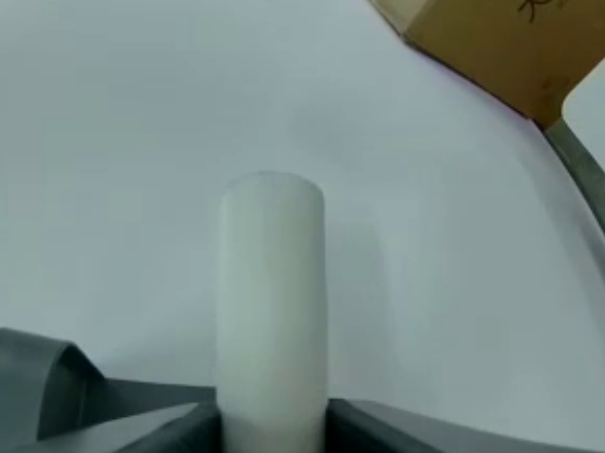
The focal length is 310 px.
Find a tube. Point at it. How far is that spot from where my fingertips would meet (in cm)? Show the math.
Where the fingertips would meet: at (297, 392), depth ≈ 11.0 cm
Tube: at (270, 339), depth ≈ 9.5 cm
Ahead = object depth − fingertip depth = 9.5 − 11.0 = -1.5 cm
Right of the fingertips ≈ -1.0 cm
Down from the fingertips ≈ -2.5 cm
Straight-line distance = √(ahead² + right² + down²) = √((-1.5)² + (-1.0)² + (-2.5)²) = 3.1 cm
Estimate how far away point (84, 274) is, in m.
0.156
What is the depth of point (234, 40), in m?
0.339
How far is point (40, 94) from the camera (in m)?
0.200
